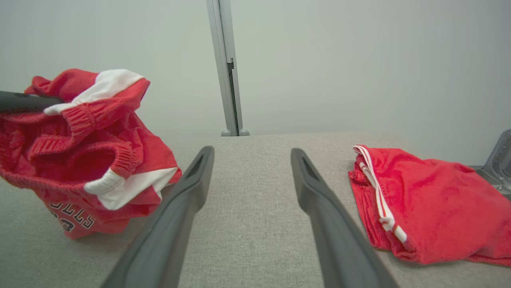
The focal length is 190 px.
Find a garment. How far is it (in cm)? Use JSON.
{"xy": [82, 153], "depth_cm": 14.7}
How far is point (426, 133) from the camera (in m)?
0.673
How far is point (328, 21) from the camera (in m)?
0.542
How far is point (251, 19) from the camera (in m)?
0.560
